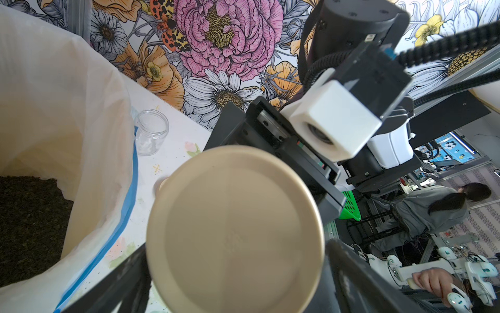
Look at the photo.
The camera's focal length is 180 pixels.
L/R of the bag @ (x=66, y=123) w.r.t. gripper:
left
wrist cam up-down from the tool axis to the bag @ (x=66, y=123):
up: 9mm
